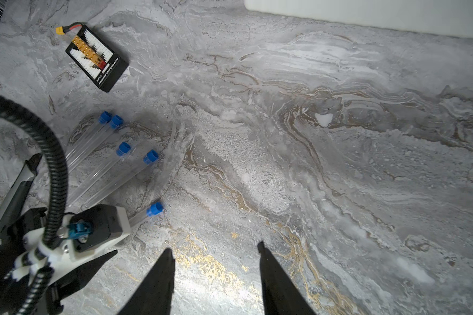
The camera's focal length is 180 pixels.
Question: Please state the horizontal and vertical adjustment that aligns the gripper's axis with the battery board at (98, 56).
1) 231mm left and 95mm up
2) 231mm right and 95mm down
3) 231mm right and 95mm up
4) 231mm left and 95mm down
Answer: 1) 231mm left and 95mm up

Question: How far must the end effector move forward until its tips are level with the battery board at (98, 56)?
1) 502mm
2) 319mm
Answer: 2) 319mm

